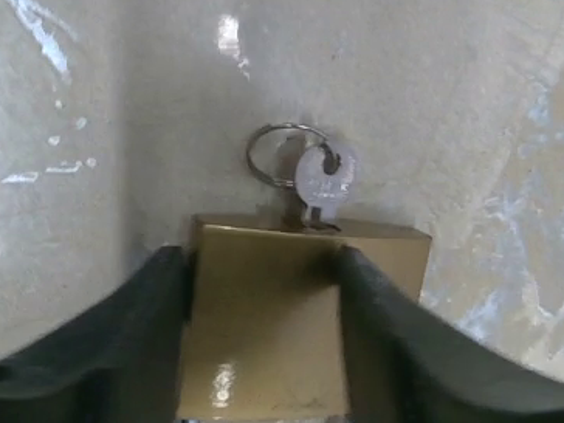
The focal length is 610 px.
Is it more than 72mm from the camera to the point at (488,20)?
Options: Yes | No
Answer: Yes
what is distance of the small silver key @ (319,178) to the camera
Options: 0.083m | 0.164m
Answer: 0.164m
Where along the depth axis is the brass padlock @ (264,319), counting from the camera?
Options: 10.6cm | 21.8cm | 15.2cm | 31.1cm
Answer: 15.2cm
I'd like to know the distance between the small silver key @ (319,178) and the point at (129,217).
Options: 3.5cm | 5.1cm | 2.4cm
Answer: 5.1cm
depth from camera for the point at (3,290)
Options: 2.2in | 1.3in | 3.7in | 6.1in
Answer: 6.1in
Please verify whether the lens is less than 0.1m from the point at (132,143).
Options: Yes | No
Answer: No
